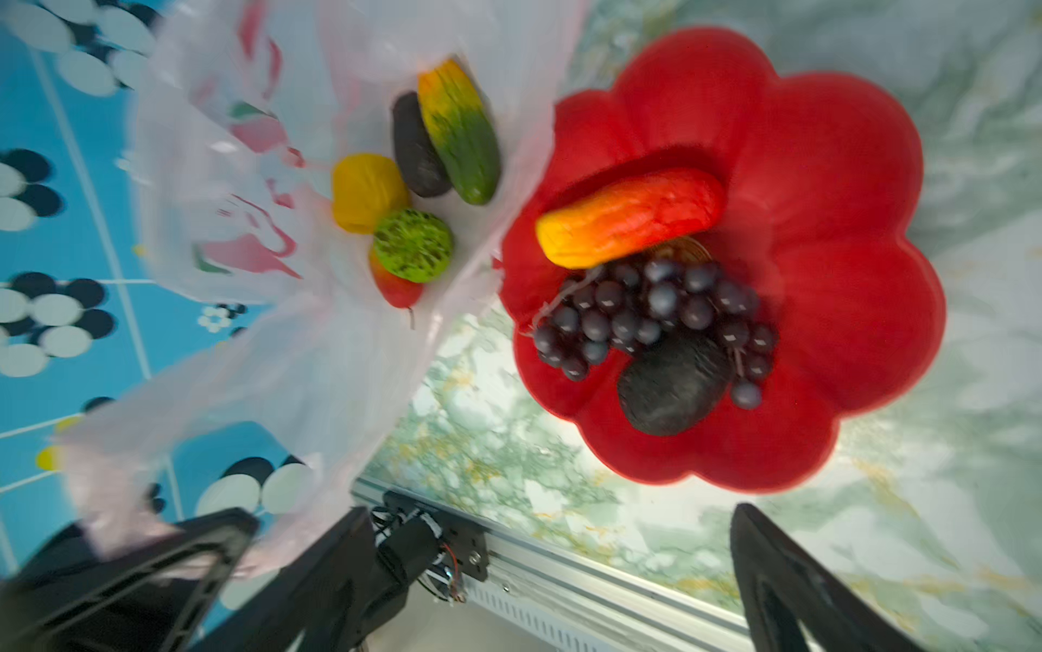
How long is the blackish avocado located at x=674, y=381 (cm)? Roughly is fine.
around 7 centimeters

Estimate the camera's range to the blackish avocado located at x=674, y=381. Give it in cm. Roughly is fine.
around 22 centimeters

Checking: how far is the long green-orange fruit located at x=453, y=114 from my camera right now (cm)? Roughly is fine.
around 29 centimeters

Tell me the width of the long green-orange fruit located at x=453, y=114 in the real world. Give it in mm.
around 50 millimeters

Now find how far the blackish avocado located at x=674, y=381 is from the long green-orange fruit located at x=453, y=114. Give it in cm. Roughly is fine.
around 25 centimeters

